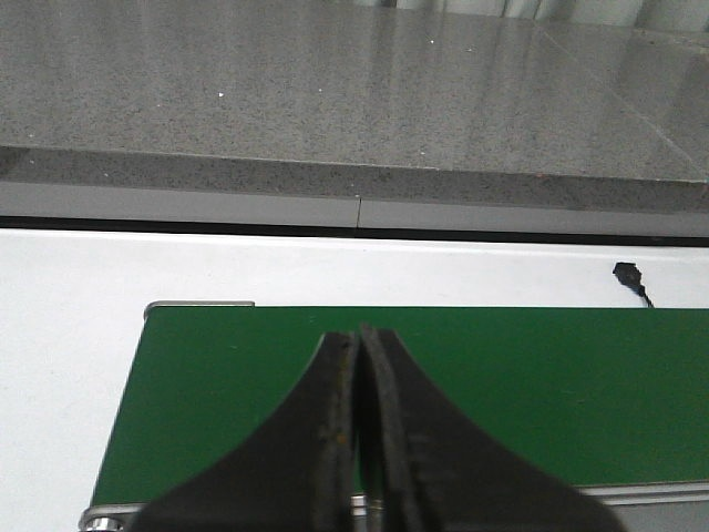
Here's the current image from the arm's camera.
[request] Work out how far the point at [366, 360] is from the camera's viewpoint. A rough figure will do. Answer in a sentence.
[reply] The depth is 11cm.
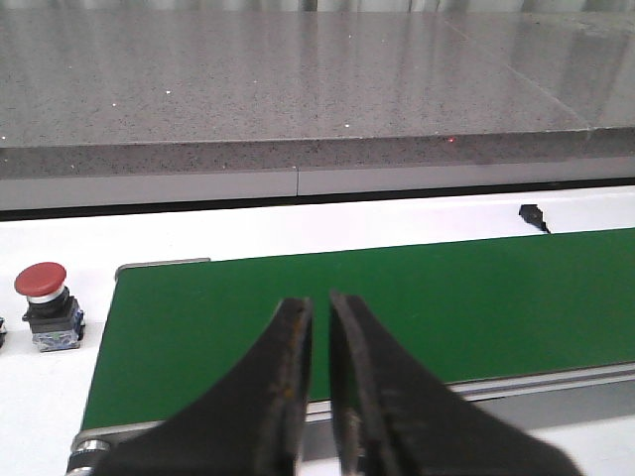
[request] Work out how far the point at [521, 437] is from the camera's viewpoint. A rough figure will do. Answer in a sentence.
[reply] The depth is 6cm.
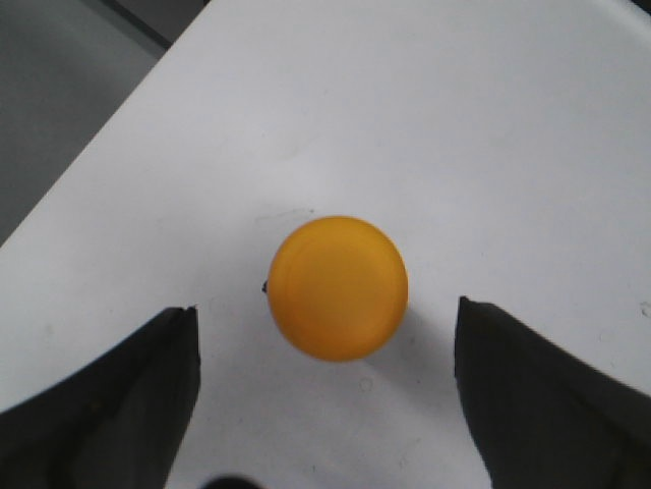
[request] Work out how far the point at [160, 381] is from the camera's viewpoint. A rough figure will do. Answer in a sentence.
[reply] The depth is 9cm.
